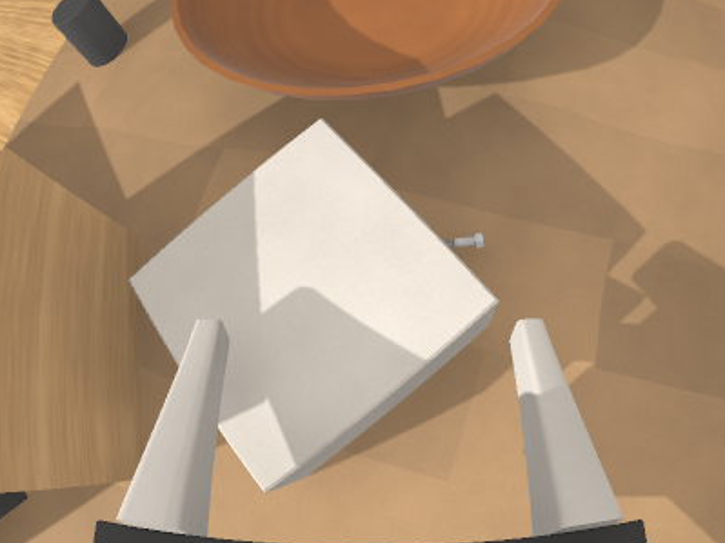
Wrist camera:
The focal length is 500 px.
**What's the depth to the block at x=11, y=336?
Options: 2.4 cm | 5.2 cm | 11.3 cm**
11.3 cm

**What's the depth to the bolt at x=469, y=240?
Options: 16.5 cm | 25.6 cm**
16.5 cm

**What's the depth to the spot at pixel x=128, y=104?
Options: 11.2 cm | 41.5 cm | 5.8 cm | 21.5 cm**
21.5 cm

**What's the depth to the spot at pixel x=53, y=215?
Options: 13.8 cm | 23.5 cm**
13.8 cm

